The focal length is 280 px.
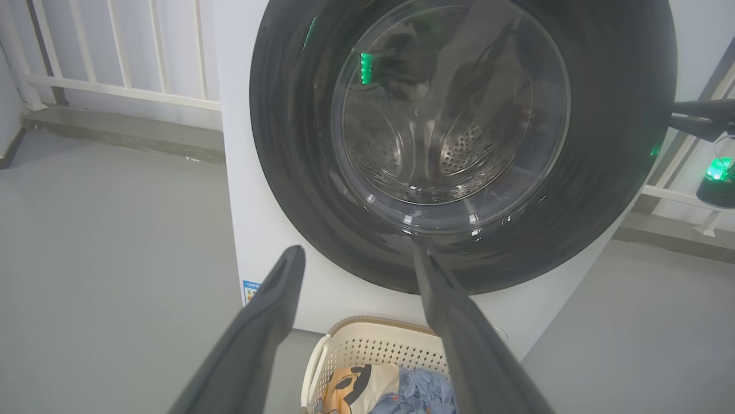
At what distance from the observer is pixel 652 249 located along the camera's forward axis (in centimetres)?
122.0

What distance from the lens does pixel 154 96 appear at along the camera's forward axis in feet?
4.162

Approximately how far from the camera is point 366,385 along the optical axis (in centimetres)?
44.6

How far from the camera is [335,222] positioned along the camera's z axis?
1.417 feet

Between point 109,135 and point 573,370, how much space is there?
1964 mm

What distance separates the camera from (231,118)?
0.384 metres

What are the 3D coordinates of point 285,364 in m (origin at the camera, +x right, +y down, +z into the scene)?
(-0.163, 0.282, 0.552)

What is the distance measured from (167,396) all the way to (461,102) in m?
0.670

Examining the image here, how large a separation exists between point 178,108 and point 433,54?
4.923 feet

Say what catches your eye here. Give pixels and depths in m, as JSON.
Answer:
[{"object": "washing machine door", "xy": [459, 133], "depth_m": 0.412}, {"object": "perforated steel drum", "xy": [459, 158], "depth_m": 0.432}]

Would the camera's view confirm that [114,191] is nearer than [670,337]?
No

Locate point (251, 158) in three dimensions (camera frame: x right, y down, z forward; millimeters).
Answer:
(-169, -90, 410)

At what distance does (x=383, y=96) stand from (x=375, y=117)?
30 millimetres

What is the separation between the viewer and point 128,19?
3.693ft

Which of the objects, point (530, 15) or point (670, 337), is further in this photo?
point (670, 337)

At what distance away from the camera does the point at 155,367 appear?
50.9 centimetres

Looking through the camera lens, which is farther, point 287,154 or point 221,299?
point 221,299

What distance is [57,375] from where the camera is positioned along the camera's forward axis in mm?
462
